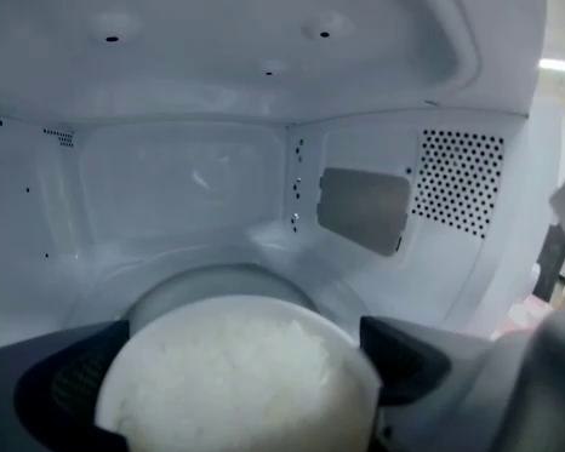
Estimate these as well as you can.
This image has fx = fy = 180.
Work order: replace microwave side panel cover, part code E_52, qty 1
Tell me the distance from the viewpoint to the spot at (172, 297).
15.0 cm
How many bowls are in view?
One
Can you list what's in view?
A white bowl of what looks like rice, two black gripper fingers, and a microwave interior with a round turntable, a grey side panel and vent holes.
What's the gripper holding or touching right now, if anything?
It has a white bowl of what looks like white rice between its black fingers.
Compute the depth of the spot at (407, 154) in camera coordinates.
13.2 cm
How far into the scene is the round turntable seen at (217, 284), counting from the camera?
18.1 cm
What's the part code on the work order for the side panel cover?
E_52
